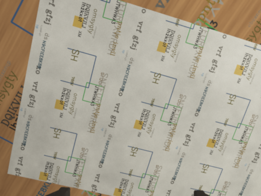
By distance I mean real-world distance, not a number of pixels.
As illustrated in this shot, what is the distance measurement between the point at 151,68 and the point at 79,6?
3.62 inches

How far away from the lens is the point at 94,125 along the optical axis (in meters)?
0.26

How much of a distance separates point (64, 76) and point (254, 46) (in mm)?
199

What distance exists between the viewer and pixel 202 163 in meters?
0.28

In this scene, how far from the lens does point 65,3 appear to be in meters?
0.23

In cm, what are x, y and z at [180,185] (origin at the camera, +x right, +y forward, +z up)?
(5.9, 28.4, -10.4)

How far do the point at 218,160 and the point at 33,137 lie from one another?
209 millimetres

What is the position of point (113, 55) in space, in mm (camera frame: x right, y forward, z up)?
(-18, 245, 43)

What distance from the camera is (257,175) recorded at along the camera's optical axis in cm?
28.4

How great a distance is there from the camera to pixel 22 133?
26.2 centimetres

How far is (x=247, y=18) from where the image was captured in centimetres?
24.0

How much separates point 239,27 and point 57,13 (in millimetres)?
182

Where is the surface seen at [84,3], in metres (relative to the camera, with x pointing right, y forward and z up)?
(-0.043, 0.232, 0.091)

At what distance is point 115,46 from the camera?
24.3cm

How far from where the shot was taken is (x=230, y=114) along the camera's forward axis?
0.867ft

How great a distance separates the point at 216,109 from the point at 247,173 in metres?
0.09

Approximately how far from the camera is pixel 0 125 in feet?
0.85
